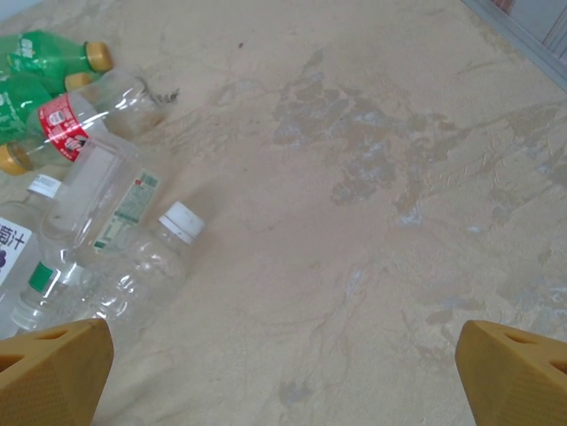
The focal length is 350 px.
If I tell a helper to swap the white cap @ (180, 219) with the green bottle @ (42, 53), in which direction would they carry the green bottle @ (42, 53) across the image, left or right?
Answer:
right
Working up from the photo's lower edge, would the white cap @ (180, 219) be met later than the green bottle @ (42, 53)?
Answer:
no
If a divider is placed between the green bottle @ (42, 53) and the white cap @ (180, 219), on which side of it in the image does the green bottle @ (42, 53) end up, left or right?
Answer:
left
